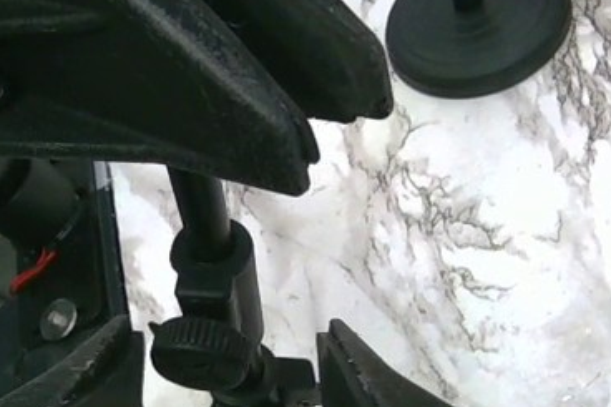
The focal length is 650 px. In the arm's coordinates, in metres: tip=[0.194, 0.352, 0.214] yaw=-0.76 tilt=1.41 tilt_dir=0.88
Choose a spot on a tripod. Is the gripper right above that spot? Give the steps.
Tripod: at (210, 351)
Spot straight below the gripper: (228, 334)
Error right in the image: about 0.000 m
Error up in the image: about -0.007 m
Image right, in the arm's axes = (cos(yaw), sin(yaw)) = (cos(-0.76), sin(-0.76)) = (0.725, -0.689)
Image up, in the arm's axes = (-sin(yaw), cos(yaw)) = (0.689, 0.725)
Move = error right * image right + error up * image up = 0.000 * (0.725, -0.689) + (-0.007) * (0.689, 0.725) = (-0.005, -0.005) m
Goal = tip + move = (0.194, 0.352) + (-0.005, -0.005) = (0.189, 0.347) m
Distance to move = sqrt((-0.005)^2 + (-0.005)^2) = 0.007 m
Lined up (within 0.02 m)? 0.007 < 0.02, so yes
